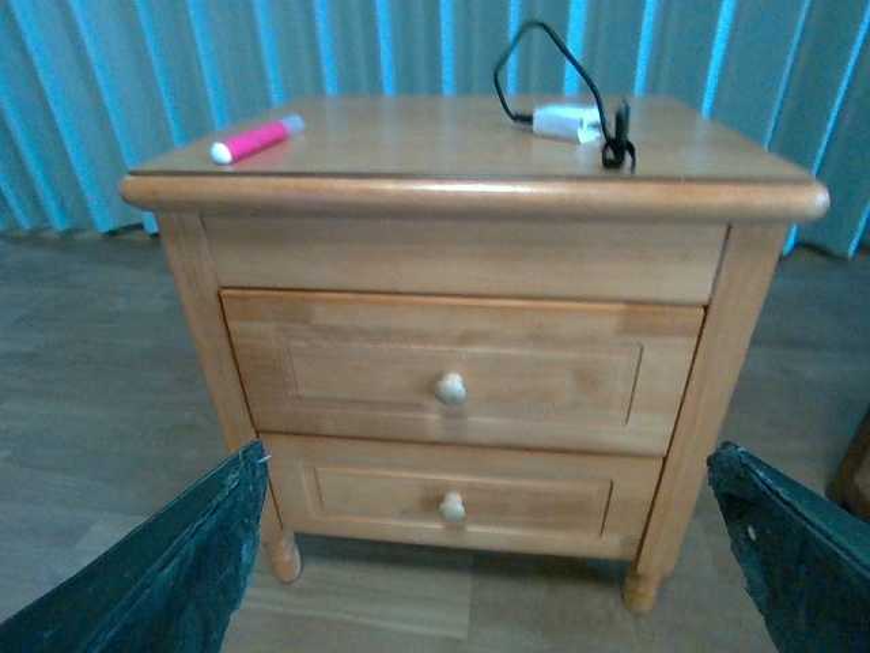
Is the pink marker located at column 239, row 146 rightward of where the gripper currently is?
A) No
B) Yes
A)

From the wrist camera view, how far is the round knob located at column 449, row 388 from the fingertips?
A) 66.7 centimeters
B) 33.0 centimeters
B)

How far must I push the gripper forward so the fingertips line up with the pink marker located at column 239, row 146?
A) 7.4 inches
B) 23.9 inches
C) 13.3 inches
C)

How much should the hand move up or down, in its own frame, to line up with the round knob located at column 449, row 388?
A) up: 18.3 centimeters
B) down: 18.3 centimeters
B)

